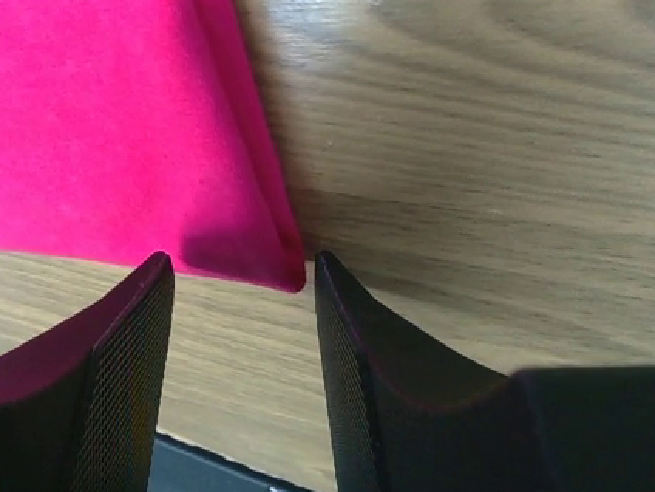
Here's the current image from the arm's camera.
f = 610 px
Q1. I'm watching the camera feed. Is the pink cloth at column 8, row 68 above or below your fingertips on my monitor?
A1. Above

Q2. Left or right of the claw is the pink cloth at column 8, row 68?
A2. Left

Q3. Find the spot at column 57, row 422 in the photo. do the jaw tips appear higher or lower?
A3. Higher

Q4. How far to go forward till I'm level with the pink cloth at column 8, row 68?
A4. About 4 cm

